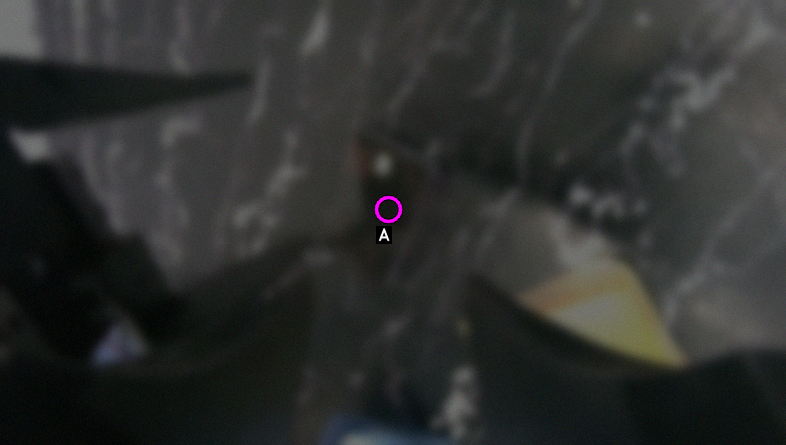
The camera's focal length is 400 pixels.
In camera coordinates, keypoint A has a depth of 23.1 centimeters.
